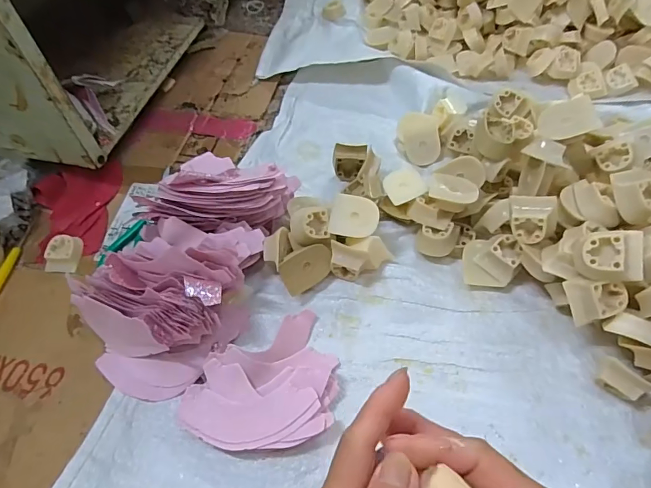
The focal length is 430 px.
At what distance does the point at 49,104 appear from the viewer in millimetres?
455

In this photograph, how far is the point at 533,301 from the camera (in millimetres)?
438

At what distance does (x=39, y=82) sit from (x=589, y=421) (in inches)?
23.78

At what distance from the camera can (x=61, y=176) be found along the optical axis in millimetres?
555

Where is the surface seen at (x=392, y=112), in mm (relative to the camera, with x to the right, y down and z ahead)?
(96, -187, 625)

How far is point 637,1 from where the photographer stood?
1.991 ft

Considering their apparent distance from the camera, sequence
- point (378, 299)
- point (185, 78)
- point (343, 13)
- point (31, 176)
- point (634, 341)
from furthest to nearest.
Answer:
point (343, 13) → point (185, 78) → point (31, 176) → point (378, 299) → point (634, 341)

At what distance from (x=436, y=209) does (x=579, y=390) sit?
213mm

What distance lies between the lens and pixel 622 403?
1.217ft

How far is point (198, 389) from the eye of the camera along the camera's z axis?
38.7 cm

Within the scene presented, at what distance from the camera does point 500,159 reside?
0.466 meters

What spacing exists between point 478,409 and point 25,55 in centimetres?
53.3

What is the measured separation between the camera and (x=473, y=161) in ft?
1.491

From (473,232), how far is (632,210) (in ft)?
0.469

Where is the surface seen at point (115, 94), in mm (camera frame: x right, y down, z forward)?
(-288, -205, 601)

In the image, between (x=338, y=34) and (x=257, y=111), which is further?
(x=338, y=34)

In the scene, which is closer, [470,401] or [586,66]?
[470,401]

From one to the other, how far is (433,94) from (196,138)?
33.5 centimetres

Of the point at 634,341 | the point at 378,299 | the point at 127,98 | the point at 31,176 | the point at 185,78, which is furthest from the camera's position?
the point at 185,78

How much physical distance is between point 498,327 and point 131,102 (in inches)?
21.23

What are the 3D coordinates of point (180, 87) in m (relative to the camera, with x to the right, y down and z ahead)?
(-0.225, -0.242, 0.677)

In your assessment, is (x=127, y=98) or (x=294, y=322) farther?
(x=127, y=98)

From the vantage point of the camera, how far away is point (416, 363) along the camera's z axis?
16.06 inches
